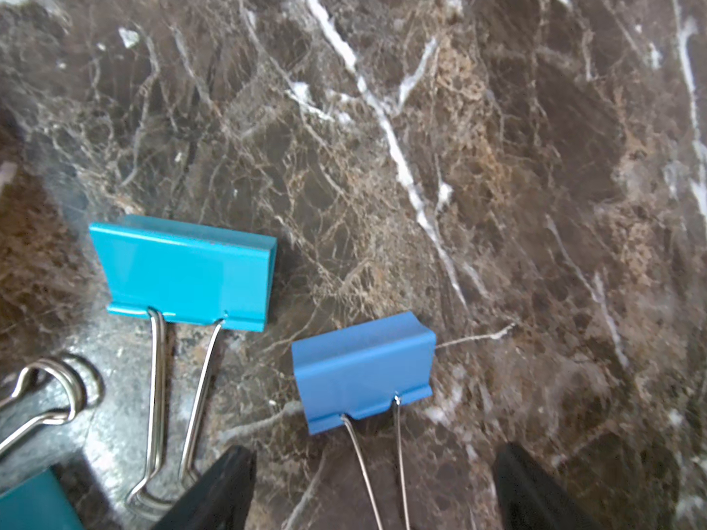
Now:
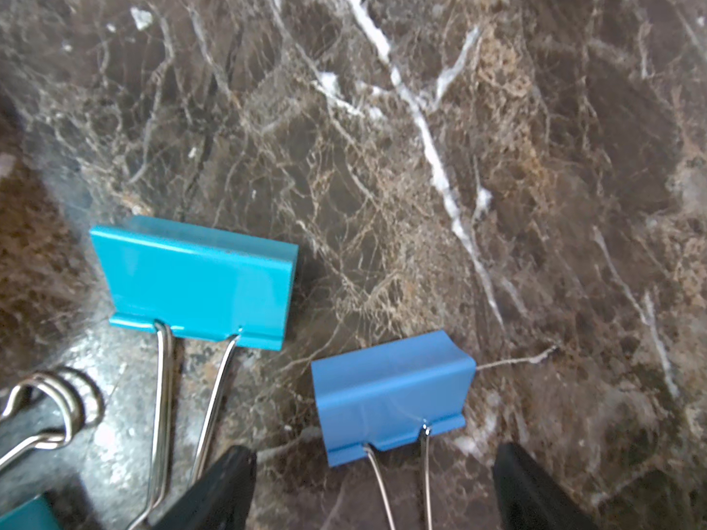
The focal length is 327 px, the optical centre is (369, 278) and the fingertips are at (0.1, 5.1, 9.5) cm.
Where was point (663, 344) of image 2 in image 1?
[613, 319]
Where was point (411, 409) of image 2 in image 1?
[384, 383]
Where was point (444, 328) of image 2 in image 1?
[412, 309]
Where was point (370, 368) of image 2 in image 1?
[346, 347]
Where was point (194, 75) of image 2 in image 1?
[178, 87]
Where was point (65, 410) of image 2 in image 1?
[69, 391]
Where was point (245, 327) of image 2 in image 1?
[230, 312]
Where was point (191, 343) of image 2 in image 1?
[182, 328]
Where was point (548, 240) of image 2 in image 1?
[505, 228]
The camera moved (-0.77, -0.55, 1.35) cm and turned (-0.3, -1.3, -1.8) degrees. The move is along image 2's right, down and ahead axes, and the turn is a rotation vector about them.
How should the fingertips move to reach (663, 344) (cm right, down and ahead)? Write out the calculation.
In image 1: (613, 319)
Lens distortion: small
Corrected for the turn = (613, 319) rotated by (0.3, 1.3, 1.8) degrees = (623, 326)
Disparity in x = 623 - 663 = -40 px
Pixels from centre = 623 - 369 = 254 px
Depth = (focal length * move right - pixels from centre * move ahead) / disparity = (327 * (-0.77) - 254 * 1.35) / (-40) = (-251.79 - 342.9) / (-40) = -594.69 / (-40) = 14.9 cm
Right of the camera: about 13.4 cm
Down from the camera: about 2.8 cm
Offset = (right, down, depth) - fingertips = (13.4, 2.8, 14.9) - (0.1, 5.1, 9.5) = (13.3, -2.3, 5.4) cm
Between the fingers? no
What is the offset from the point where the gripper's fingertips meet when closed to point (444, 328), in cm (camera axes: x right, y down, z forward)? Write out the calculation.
In image 1: (412, 309)
Lens distortion: small
Corrected for the turn = (412, 309) rotated by (0.3, 1.3, 1.8) degrees = (419, 309)
Disparity in x = 419 - 444 = -25 px
Pixels from centre = 419 - 369 = 50 px
Depth = (focal length * move right - pixels from centre * move ahead) / disparity = (327 * (-0.77) - 50 * 1.35) / (-25) = (-251.79 - 67.5) / (-25) = -319.29 / (-25) = 12.8 cm
Right of the camera: about 2.9 cm
Down from the camera: about 1.8 cm
Offset = (right, down, depth) - fingertips = (2.9, 1.8, 12.8) - (0.1, 5.1, 9.5) = (2.8, -3.3, 3.3) cm
Between the fingers? no
